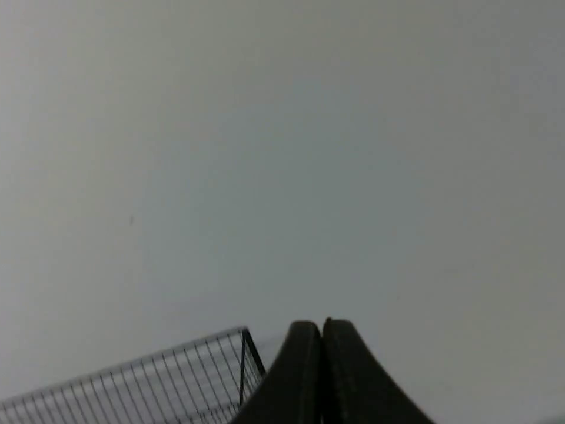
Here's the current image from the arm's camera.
Distance of the spot at pixel (517,310) from the lens? (in centimetres) Digits only.
50.2
In the actual world, the spot at pixel (517,310) is how far from the spot at pixel (519,126)? (in centimetres) Digits only.
17.4
Please estimate how far the spot at pixel (479,375) lies from the spot at pixel (542,22). (in centimetres) Digits only.
33.0
How far away does the spot at pixel (479,375) sit from the point where this was shot? (in centimetres) Digits only.
51.7
